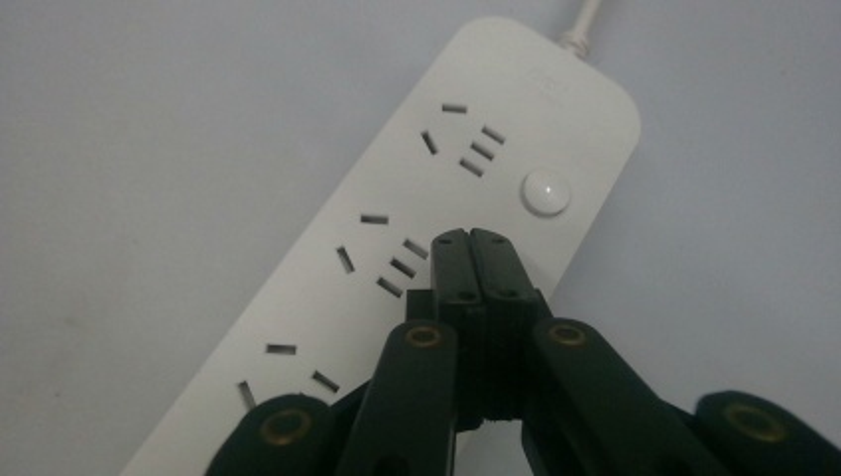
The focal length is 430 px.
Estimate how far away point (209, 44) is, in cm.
16.2
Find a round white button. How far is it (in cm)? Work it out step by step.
Location: (546, 191)
Opposite edges: (522, 193), (570, 193)
Span in the image = 570 - 522 = 48 px
Real span: about 1.4 cm
Depth = focal length * real span / span in the image = 430 * 1.4 / 48 = 12.5 cm
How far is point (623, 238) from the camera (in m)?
0.159
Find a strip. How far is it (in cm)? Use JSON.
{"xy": [397, 229], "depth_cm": 12.1}
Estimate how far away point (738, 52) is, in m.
0.183
